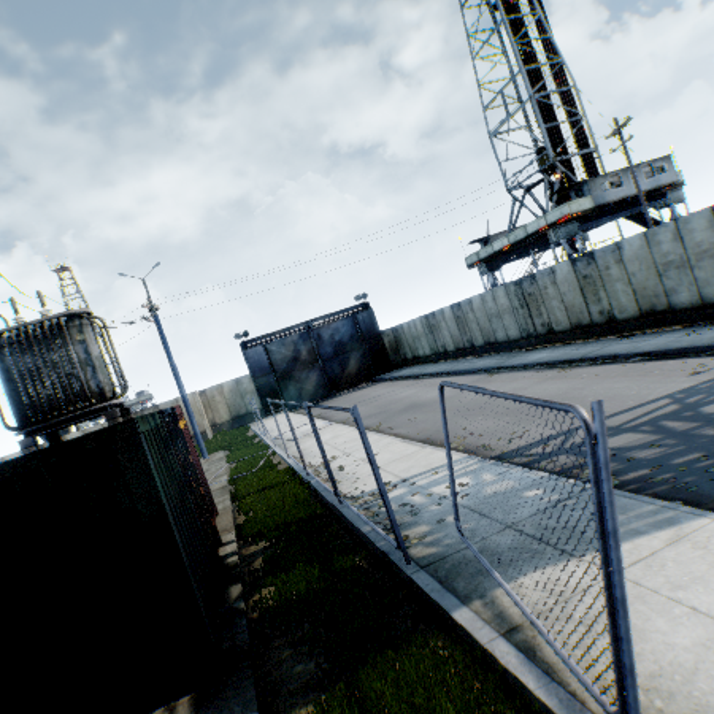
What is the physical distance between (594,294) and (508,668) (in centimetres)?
1895

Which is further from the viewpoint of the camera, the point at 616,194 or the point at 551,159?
the point at 551,159

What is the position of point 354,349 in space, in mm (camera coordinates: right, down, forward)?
(-315, -504, 41464)

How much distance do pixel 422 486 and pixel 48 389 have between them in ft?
35.0

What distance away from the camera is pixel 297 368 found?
40.0 meters

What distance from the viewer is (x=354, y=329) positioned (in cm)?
4157

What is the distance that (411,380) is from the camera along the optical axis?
104 feet

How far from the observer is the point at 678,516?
5.76 m

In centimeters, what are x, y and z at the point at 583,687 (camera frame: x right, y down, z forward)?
(167, 247, 383)

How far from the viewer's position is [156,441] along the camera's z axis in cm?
658

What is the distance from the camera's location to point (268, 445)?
22993 millimetres

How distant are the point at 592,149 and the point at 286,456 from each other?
33.1 metres

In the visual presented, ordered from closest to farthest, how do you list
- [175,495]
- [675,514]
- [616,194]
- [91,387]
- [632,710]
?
[632,710] < [675,514] < [175,495] < [91,387] < [616,194]

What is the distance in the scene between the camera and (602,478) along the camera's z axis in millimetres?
3061

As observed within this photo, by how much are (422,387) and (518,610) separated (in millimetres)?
21179

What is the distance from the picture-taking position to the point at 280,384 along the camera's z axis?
130 feet

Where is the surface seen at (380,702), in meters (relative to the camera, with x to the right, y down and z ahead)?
(0.19, 2.98, 4.35)

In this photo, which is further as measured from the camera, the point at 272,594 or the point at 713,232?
the point at 713,232

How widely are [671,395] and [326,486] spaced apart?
7.59m

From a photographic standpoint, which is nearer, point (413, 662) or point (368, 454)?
point (413, 662)

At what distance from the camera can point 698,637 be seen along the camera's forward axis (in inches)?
156

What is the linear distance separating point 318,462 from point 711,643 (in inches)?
475

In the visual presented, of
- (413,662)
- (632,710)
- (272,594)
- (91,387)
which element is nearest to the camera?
(632,710)
